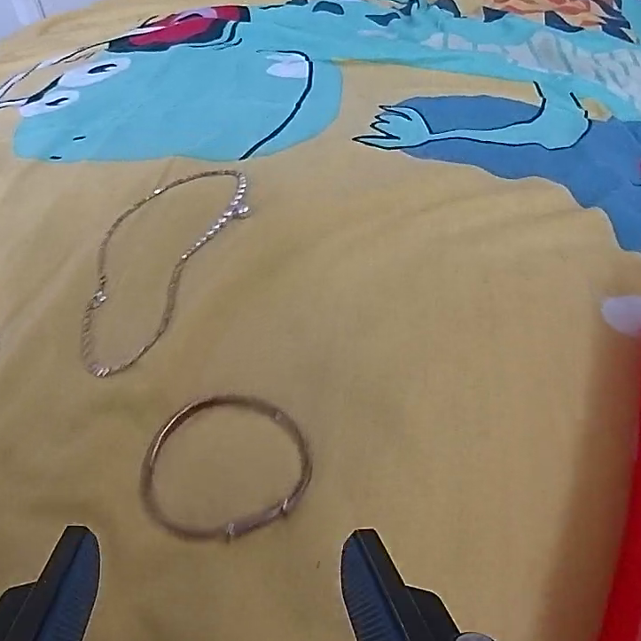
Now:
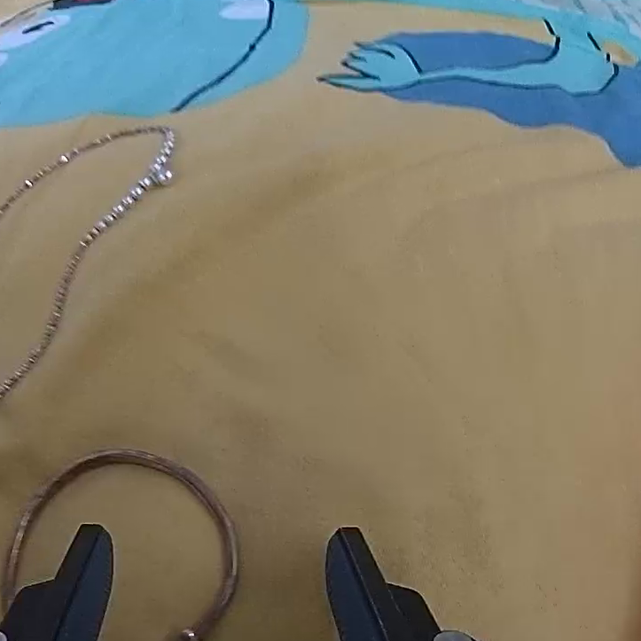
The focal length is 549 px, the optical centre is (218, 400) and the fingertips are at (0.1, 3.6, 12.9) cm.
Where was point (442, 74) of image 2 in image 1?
[448, 134]
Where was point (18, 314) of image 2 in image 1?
[139, 303]
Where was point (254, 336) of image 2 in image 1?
[316, 321]
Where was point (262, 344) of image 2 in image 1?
[323, 326]
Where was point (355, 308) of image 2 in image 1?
[384, 304]
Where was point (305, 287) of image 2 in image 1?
[350, 290]
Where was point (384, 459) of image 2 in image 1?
[402, 399]
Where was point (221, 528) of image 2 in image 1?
[299, 442]
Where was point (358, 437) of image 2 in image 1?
[386, 385]
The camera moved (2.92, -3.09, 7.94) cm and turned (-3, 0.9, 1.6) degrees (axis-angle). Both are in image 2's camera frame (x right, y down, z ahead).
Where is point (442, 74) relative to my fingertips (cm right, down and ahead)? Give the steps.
Same point in image 1: (448, 134)
Lens distortion: too large to triangulate
Depth ≈ 24.0 cm
Right of the camera ≈ 12.1 cm
Down from the camera ≈ -17.6 cm
From the fingertips = (right, down, depth) - fingertips = (12.1, -17.6, 24.0) - (0.1, 3.6, 12.9) = (12.0, -21.2, 11.1) cm
Is that point where the fingertips would close? no
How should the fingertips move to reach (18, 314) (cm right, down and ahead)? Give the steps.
Same point in image 1: (139, 303)
Lens distortion: too large to triangulate
Depth ≈ 20.0 cm
Right of the camera ≈ -7.7 cm
Down from the camera ≈ -3.3 cm
From the fingertips = (right, down, depth) - fingertips = (-7.7, -3.3, 20.0) - (0.1, 3.6, 12.9) = (-7.8, -6.9, 7.1) cm
Is that point where the fingertips would close? no
